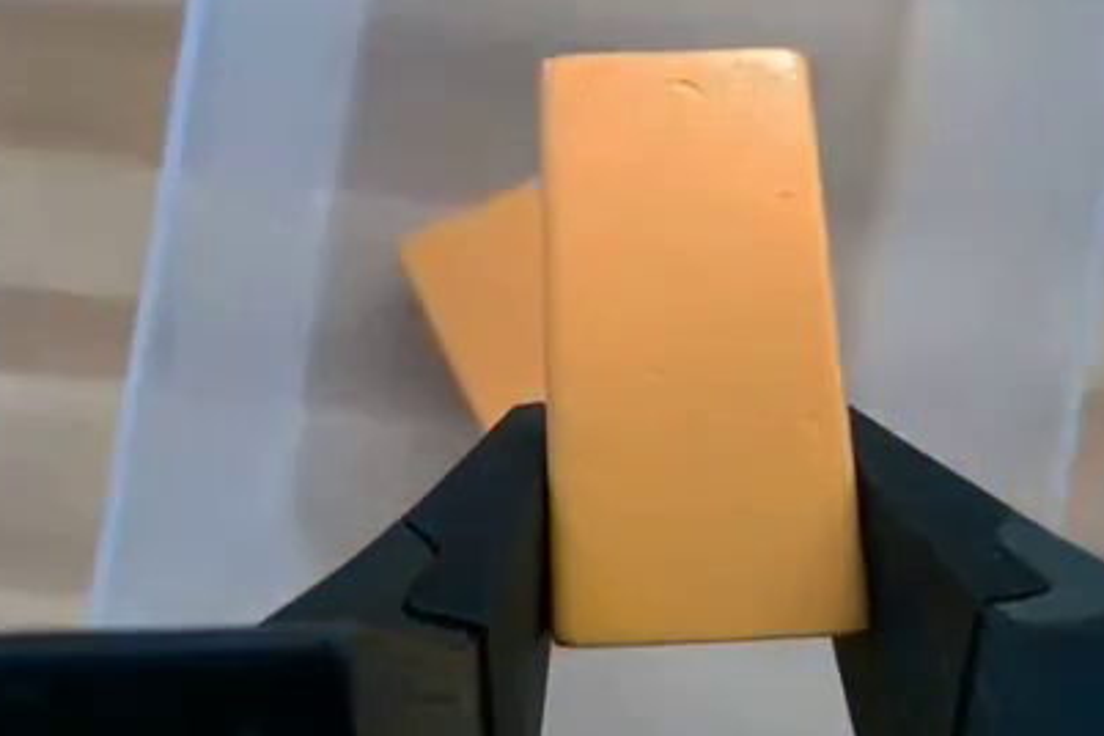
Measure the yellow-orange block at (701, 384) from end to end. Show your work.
Actual size ~ 5.8 cm
Edges: (690, 54), (710, 639)
Size in pixels = sqrt((710 - 690)**2 + (639 - 54)**2) = 585 px
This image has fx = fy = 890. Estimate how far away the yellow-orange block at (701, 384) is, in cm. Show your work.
Distance from the camera = focal length * actual size / size in pixels = 890 * 5.8 / 585 = 8.8 cm
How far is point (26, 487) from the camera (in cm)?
17.9
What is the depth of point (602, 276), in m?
0.088
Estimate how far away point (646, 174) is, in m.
0.091
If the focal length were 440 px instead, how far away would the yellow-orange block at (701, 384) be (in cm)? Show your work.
Distance from the camera = focal length * actual size / size in pixels = 440 * 5.8 / 585 = 4.4 cm
